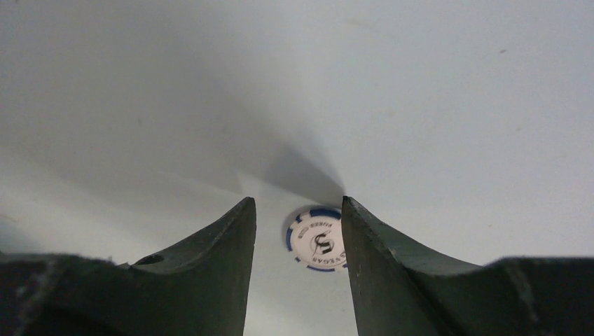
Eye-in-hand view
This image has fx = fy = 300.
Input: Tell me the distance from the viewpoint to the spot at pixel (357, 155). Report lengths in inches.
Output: approx. 5.5 inches
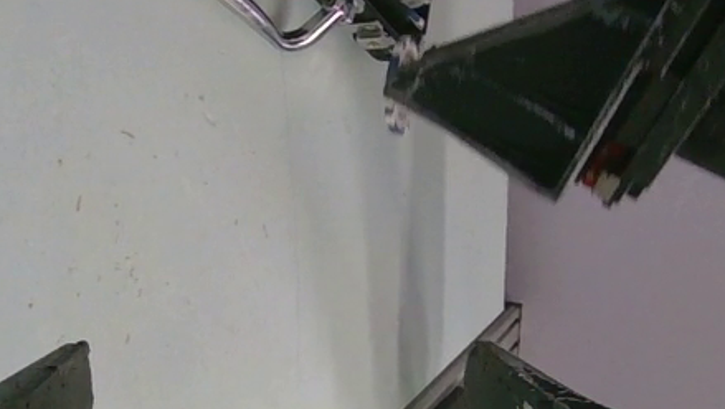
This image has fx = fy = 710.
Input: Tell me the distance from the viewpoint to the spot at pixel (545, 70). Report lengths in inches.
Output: approx. 10.2 inches
